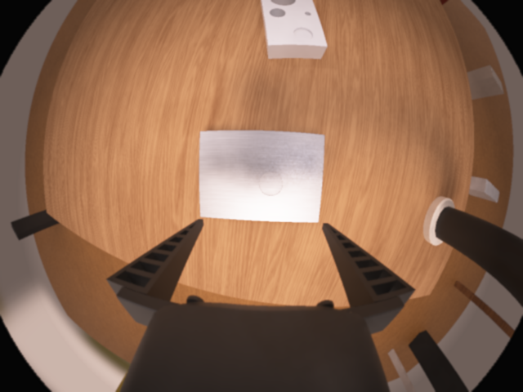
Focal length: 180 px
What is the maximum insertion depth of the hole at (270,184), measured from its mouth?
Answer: Around 0.3 cm
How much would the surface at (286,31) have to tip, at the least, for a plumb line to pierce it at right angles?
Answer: Around 0°
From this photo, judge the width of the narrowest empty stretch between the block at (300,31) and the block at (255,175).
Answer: Around 10.7 cm
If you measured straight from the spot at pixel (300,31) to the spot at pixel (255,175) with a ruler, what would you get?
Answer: Around 19.5 cm
